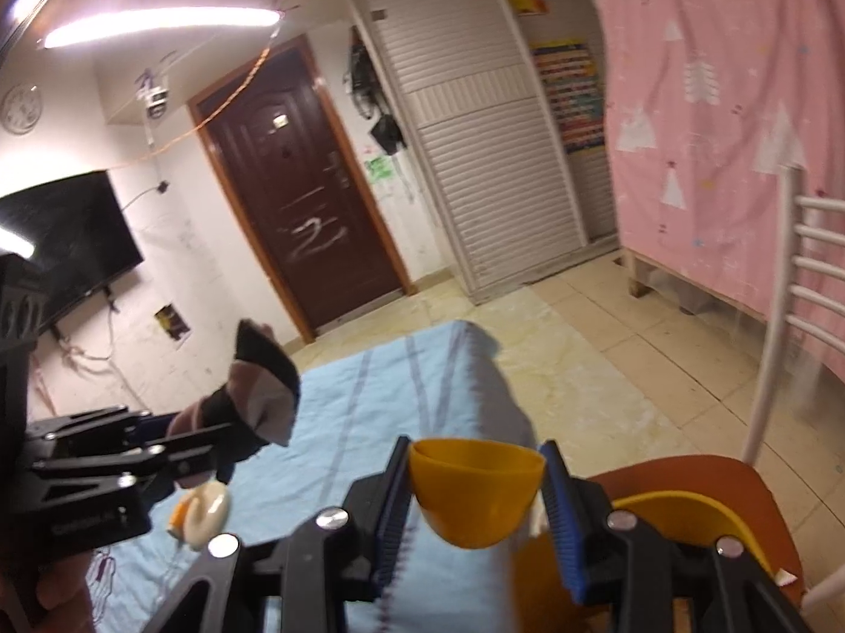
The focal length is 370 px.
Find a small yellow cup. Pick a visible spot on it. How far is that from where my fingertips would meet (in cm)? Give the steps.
Where the fingertips would meet: pixel (479, 464), depth ≈ 12.9 cm
Small yellow cup: pixel (474, 489), depth ≈ 9.9 cm
Forward = object depth - fingertip depth = 9.9 - 12.9 = -3.0 cm
Right of the fingertips ≈ -0.1 cm
Down from the fingertips ≈ -0.1 cm
Straight-line distance = √(forward² + right² + down²) = √((-3.0)² + (-0.1)² + (-0.1)²) = 3.0 cm
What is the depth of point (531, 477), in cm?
10.2
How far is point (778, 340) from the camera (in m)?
0.35
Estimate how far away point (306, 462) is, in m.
0.28
